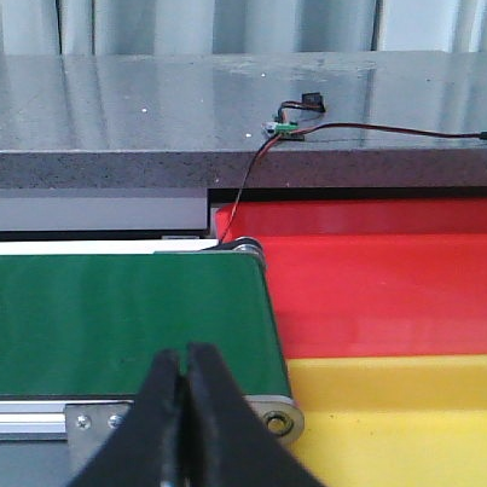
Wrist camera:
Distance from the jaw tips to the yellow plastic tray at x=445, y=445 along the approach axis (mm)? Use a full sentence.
Looking down the gripper's axis, the fingertips are behind the yellow plastic tray at x=445, y=445 by 183 mm.

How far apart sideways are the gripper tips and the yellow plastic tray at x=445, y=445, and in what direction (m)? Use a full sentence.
Measured sideways from the fingers, the position of the yellow plastic tray at x=445, y=445 is 0.148 m to the right.

